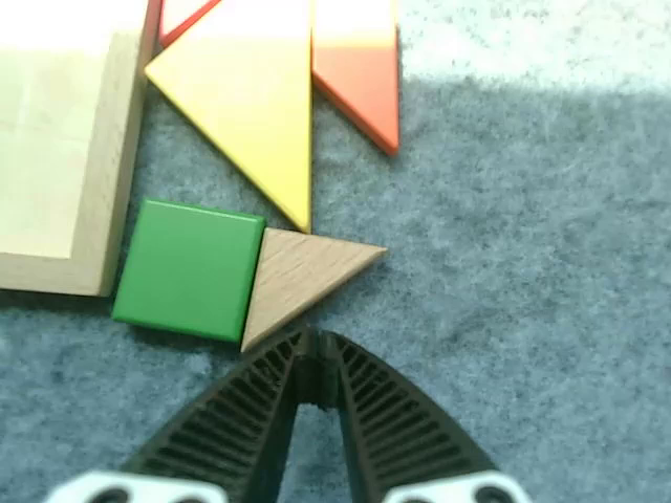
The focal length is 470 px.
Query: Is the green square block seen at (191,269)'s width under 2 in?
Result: yes
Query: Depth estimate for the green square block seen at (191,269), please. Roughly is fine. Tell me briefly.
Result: Around 5 in.
